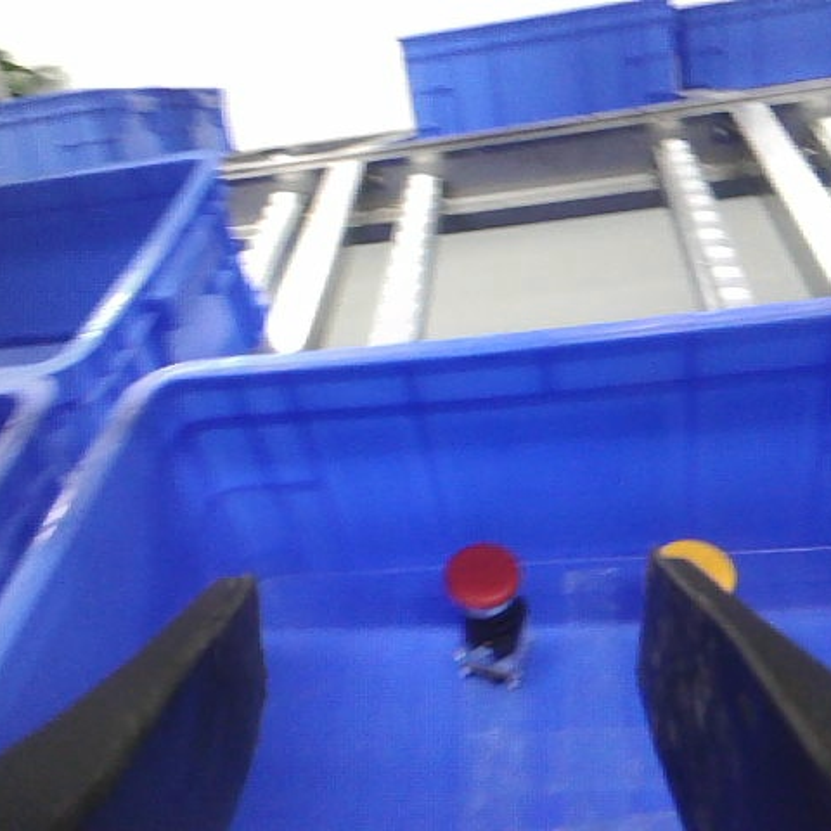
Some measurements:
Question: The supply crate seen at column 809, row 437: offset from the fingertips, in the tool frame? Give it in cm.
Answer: 19 centimetres right, 10 centimetres down and 31 centimetres forward.

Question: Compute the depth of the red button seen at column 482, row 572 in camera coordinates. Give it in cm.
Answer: About 42 centimetres.

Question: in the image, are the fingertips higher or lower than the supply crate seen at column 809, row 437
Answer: Lower.

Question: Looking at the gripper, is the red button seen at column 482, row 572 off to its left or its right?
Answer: Right.

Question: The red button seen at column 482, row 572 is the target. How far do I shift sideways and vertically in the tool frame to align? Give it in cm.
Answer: 2 centimetres right and 16 centimetres down.

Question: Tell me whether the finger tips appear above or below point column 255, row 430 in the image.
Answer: Below.

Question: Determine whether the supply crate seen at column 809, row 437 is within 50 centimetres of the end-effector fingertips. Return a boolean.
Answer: True

